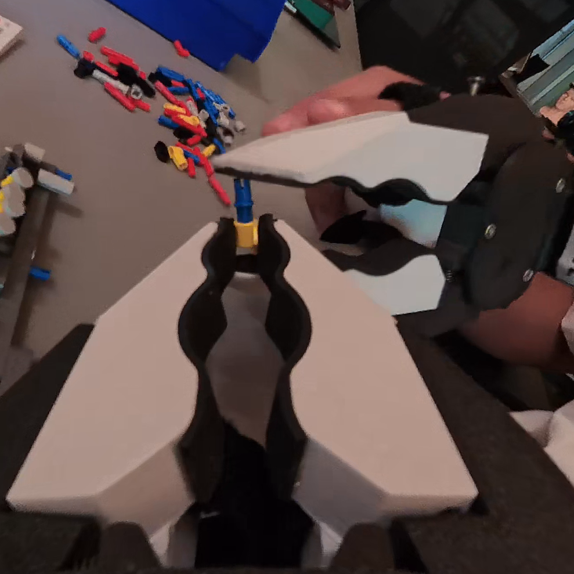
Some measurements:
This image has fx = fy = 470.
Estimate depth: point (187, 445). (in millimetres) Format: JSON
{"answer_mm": 70}
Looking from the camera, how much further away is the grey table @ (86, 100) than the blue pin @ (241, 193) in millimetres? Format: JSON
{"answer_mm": 140}
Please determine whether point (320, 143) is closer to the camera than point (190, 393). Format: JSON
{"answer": false}
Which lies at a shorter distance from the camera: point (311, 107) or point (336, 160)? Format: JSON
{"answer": "point (336, 160)"}
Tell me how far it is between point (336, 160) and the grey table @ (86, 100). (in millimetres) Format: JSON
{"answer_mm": 213}
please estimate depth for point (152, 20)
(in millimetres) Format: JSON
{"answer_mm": 383}
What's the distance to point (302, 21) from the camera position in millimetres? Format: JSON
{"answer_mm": 742}
